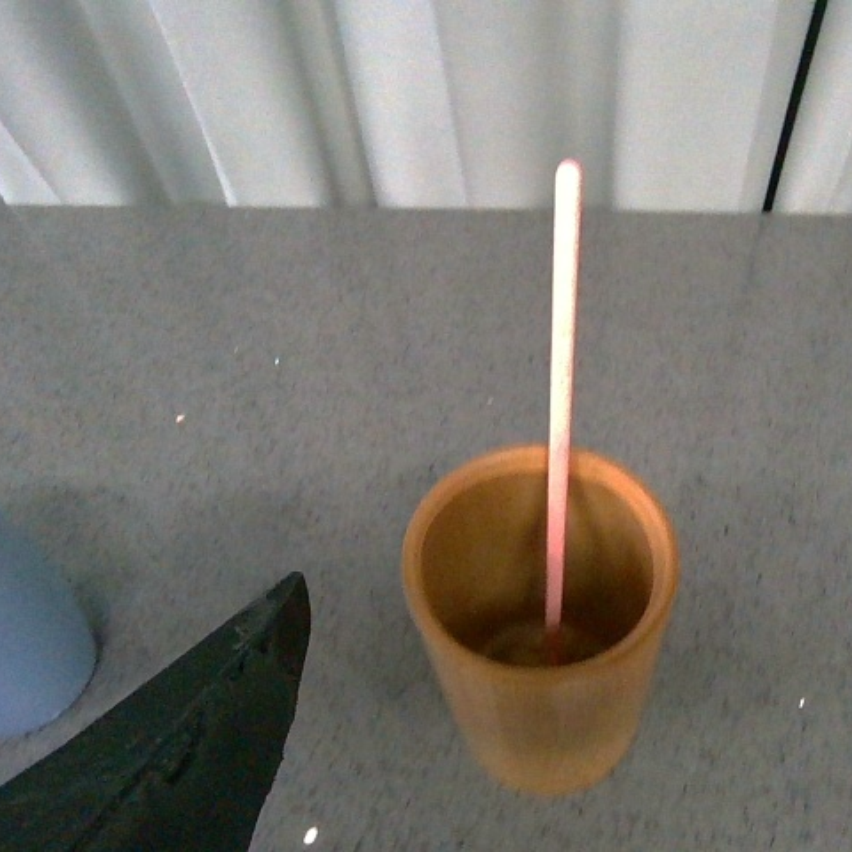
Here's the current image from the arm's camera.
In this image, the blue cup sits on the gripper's left.
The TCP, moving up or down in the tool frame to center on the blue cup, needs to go 13 cm down.
